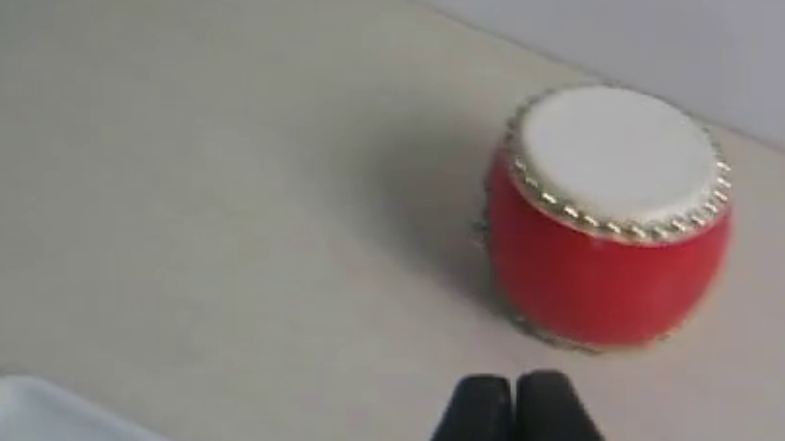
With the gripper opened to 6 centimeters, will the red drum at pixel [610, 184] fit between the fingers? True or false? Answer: False.
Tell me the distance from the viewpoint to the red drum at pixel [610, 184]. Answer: Roughly 48.3 centimeters from the viewpoint.
